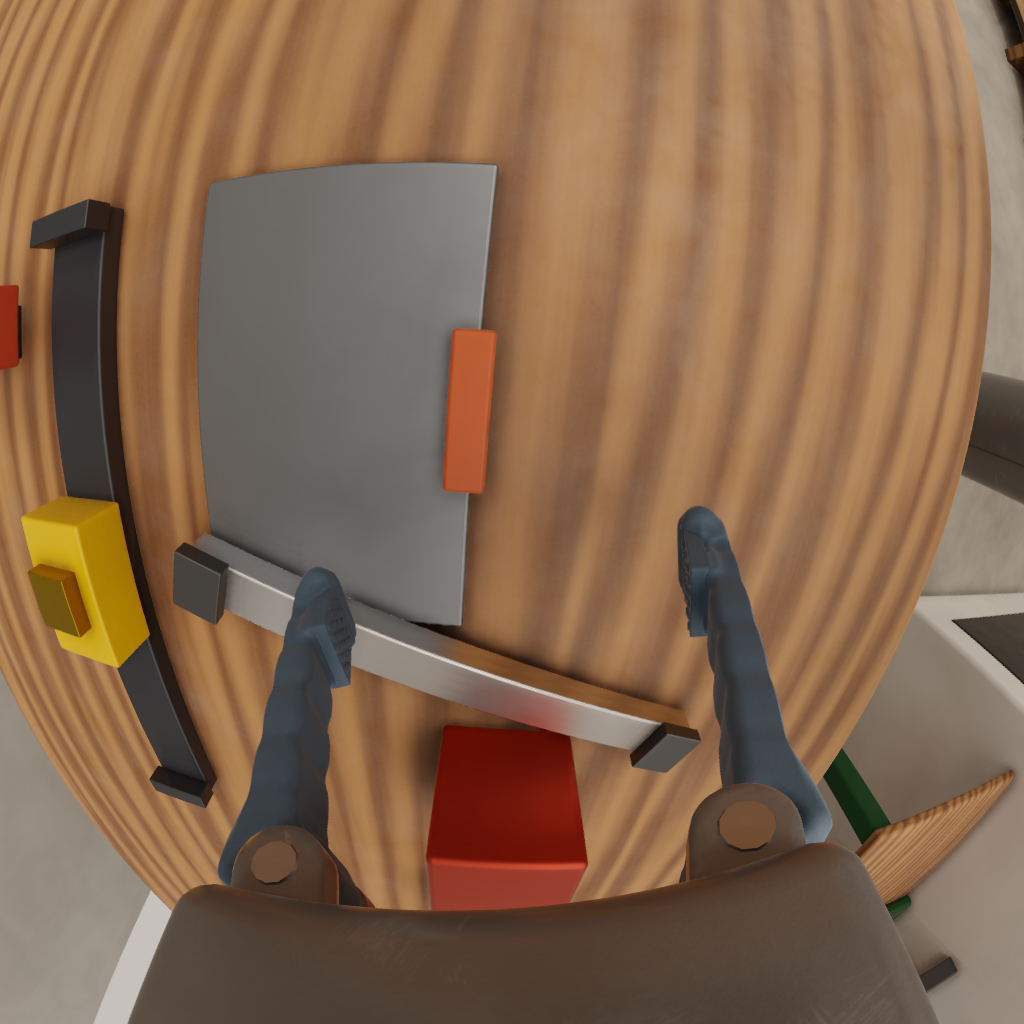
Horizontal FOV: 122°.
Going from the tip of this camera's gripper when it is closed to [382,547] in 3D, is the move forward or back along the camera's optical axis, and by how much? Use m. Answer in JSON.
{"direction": "forward", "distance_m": 0.050}

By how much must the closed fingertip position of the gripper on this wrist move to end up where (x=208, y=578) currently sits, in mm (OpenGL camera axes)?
(-143, -8, -21)

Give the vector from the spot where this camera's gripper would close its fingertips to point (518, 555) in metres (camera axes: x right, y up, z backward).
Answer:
(0.004, 0.002, -0.062)

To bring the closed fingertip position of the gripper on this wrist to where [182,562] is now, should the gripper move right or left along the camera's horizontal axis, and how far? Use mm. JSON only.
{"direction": "left", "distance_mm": 156}

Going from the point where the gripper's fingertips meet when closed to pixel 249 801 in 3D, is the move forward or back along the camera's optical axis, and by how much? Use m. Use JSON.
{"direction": "back", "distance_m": 0.100}

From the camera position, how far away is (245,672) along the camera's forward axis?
26.6 centimetres

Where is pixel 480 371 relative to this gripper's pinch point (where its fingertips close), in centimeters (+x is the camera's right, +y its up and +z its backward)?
(-1.2, 8.0, -1.4)

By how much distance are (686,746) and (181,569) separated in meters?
0.291

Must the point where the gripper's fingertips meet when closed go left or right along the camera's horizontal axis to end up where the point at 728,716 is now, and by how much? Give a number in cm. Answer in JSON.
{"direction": "right", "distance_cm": 4.4}

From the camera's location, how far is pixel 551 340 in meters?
0.201

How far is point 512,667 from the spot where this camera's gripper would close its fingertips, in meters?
0.090

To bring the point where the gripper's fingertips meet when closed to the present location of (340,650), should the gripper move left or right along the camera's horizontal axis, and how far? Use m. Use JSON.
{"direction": "left", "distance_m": 0.055}

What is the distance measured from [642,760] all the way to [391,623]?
0.168m

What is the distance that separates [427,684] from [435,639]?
0.083 feet

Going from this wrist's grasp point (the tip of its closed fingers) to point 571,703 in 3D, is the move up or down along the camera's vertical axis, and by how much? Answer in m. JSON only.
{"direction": "down", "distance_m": 0.079}

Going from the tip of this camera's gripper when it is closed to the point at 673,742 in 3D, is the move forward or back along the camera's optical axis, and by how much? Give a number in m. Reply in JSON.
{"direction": "forward", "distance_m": 0.072}

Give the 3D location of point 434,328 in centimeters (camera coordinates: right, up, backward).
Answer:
(-3.2, 7.7, -19.0)

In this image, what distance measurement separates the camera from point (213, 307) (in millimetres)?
182

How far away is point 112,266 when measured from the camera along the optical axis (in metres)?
0.171

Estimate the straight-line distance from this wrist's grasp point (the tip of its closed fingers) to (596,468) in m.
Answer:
0.076
